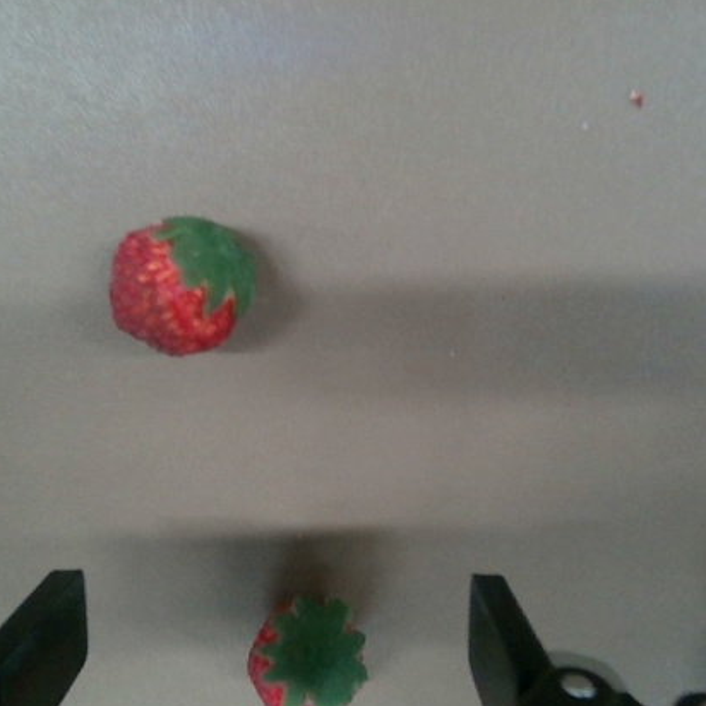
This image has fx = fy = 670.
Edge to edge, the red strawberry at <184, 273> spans 32 millimetres.
